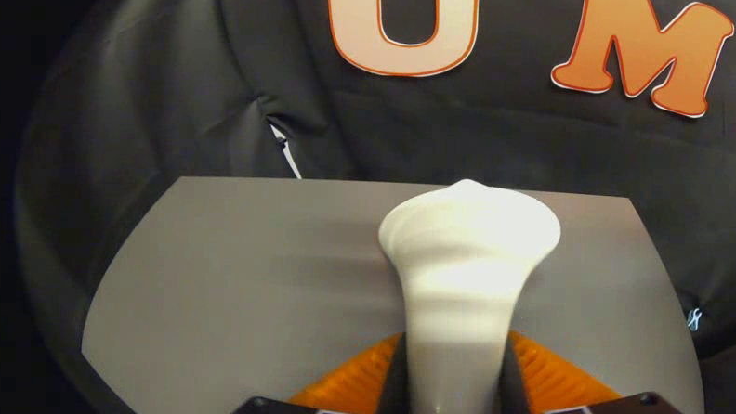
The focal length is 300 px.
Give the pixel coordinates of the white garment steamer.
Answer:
(460, 280)

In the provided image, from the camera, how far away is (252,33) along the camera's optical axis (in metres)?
0.576

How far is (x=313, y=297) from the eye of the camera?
175 millimetres

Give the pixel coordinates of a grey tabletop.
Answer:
(224, 280)

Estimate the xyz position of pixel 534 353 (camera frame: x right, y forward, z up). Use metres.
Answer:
(0.066, 0.099, -0.074)

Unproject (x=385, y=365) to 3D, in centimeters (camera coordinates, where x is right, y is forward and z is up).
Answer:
(0.2, 10.8, -7.5)

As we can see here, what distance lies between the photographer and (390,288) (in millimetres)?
172

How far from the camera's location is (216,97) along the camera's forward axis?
61.0 centimetres

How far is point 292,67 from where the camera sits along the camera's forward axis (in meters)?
0.636

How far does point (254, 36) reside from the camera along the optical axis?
58.2 centimetres

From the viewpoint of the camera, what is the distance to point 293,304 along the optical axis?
0.173m

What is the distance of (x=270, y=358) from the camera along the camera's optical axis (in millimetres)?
144
